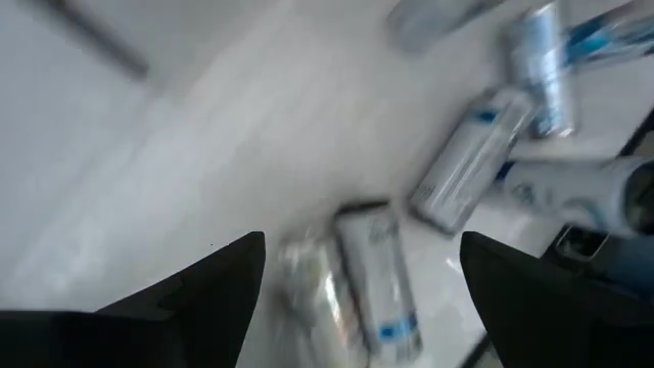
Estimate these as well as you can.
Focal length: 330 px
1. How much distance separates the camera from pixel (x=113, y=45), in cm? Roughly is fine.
27 cm
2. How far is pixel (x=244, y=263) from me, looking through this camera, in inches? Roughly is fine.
3 in
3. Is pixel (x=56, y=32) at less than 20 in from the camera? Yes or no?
yes
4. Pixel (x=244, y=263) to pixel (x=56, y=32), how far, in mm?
298 mm
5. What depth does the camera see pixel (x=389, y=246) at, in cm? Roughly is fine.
29 cm
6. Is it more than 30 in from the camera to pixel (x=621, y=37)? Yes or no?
no
